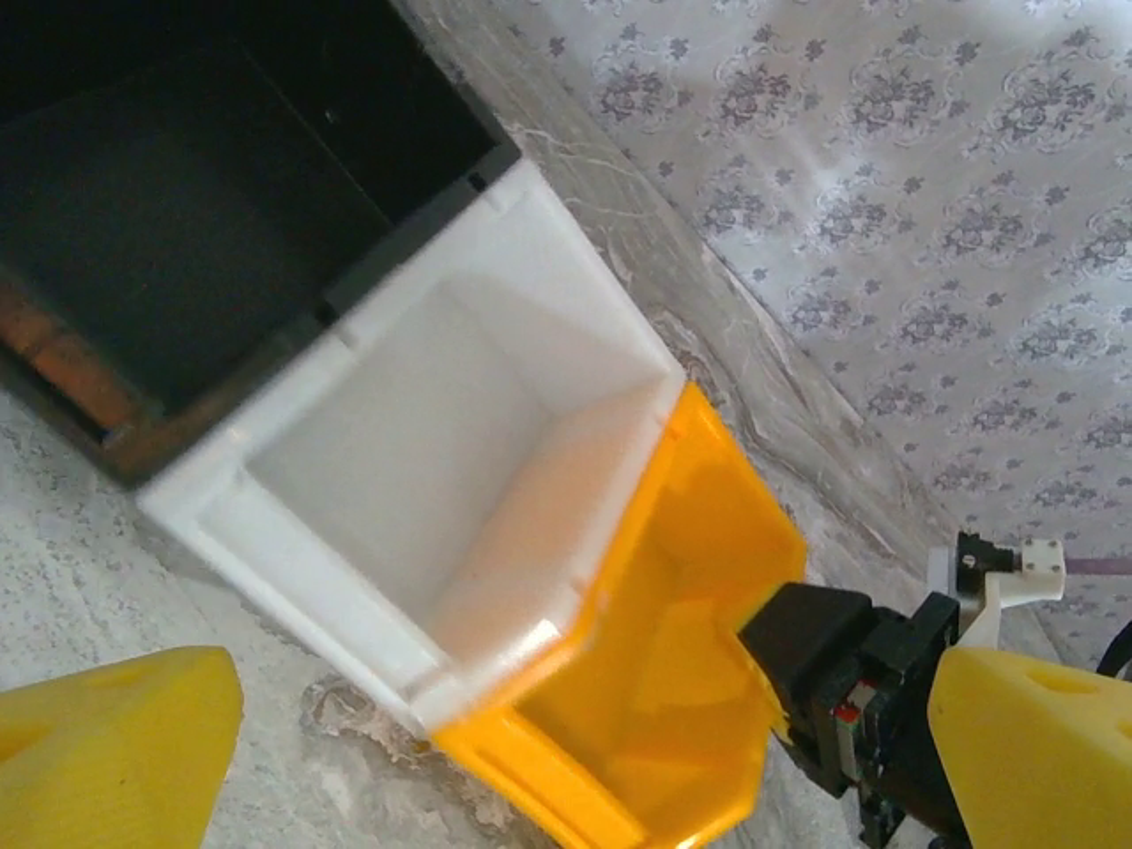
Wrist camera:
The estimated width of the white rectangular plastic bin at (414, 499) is 0.120 metres.
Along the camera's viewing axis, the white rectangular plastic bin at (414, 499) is 0.293 metres out.
